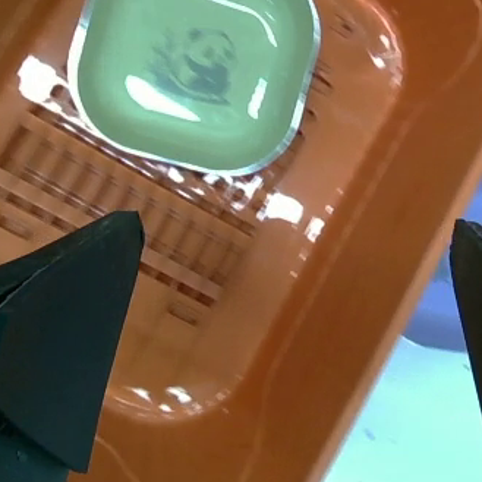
**Question:** Drag the plastic bin at pixel (469, 54) horizontally toward the nearest side edge of the frame. Which of its sides is at the back, right or left?
**Answer:** Left.

**Question:** If the arm reached for the image centre instead of the plastic bin at pixel (469, 54), which way would it be off from the plastic bin at pixel (469, 54), left or right?
**Answer:** Left.

